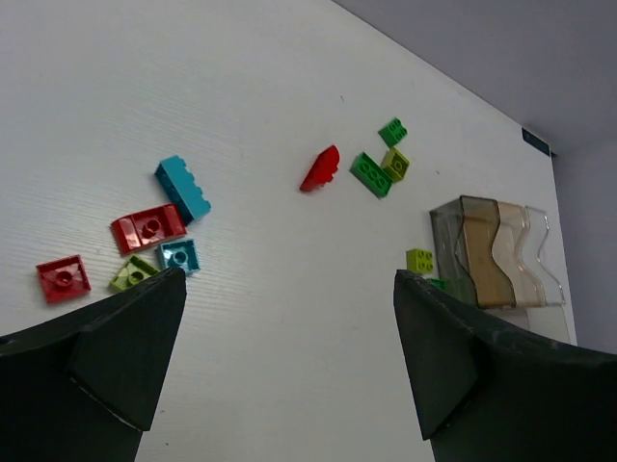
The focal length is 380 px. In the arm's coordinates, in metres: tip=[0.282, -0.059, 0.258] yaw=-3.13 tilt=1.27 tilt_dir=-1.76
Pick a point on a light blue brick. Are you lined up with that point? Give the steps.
Light blue brick: at (184, 189)
Going straight down, the gripper lands at: (152, 324)
Error right in the image ≈ 0.005 m
Error up in the image ≈ 0.124 m
Image right, in the arm's axes = (cos(yaw), sin(yaw)) = (cos(-3.13), sin(-3.13)) = (-1.000, -0.012)
Image up, in the arm's axes = (-sin(yaw), cos(yaw)) = (0.012, -1.000)
Move = error right × image right + error up × image up = 0.005 × (-1.000, -0.012) + 0.124 × (0.012, -1.000) = (-0.004, -0.124) m
Target = tip + move = (0.282, -0.059) + (-0.004, -0.124) = (0.278, -0.183) m
Length of the move = √((-0.004)² + (-0.124)²) = 0.124 m
Lined up (within 0.02 m)? 0.124 ≥ 0.02, so no
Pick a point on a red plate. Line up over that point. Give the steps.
Red plate: at (147, 228)
Going straight down, the gripper lands at: (152, 324)
Error right in the image ≈ -0.020 m
Error up in the image ≈ 0.083 m
Image right, in the arm's axes = (cos(yaw), sin(yaw)) = (cos(-3.13), sin(-3.13)) = (-1.000, -0.012)
Image up, in the arm's axes = (-sin(yaw), cos(yaw)) = (0.012, -1.000)
Move = error right × image right + error up × image up = -0.020 × (-1.000, -0.012) + 0.083 × (0.012, -1.000) = (0.021, -0.083) m
Target = tip + move = (0.282, -0.059) + (0.021, -0.083) = (0.303, -0.142) m
Length of the move = √(0.021² + (-0.083)²) = 0.086 m
Lined up before moving (within 0.02 m)? 0.086 ≥ 0.02, so no
